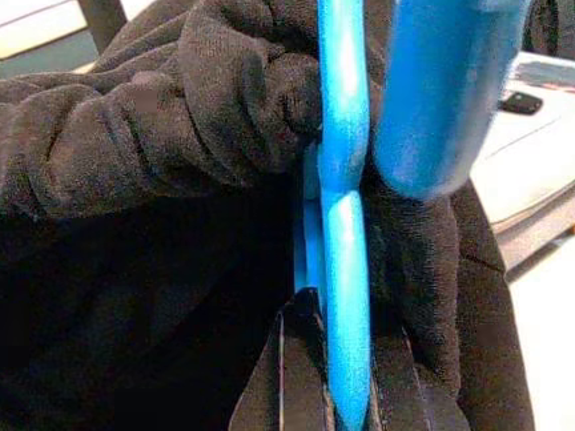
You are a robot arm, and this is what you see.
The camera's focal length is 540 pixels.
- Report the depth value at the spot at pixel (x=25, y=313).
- 15.4 centimeters
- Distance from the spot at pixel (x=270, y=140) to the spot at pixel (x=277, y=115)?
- 0.4 centimeters
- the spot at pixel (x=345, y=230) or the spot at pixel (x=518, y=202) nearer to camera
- the spot at pixel (x=345, y=230)
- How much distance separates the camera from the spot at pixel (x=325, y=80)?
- 7.7 centimeters
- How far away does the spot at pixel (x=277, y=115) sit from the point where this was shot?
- 8.8 centimeters
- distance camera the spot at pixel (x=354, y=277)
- 7.6 centimeters
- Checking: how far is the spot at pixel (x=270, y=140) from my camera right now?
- 9.0 centimeters
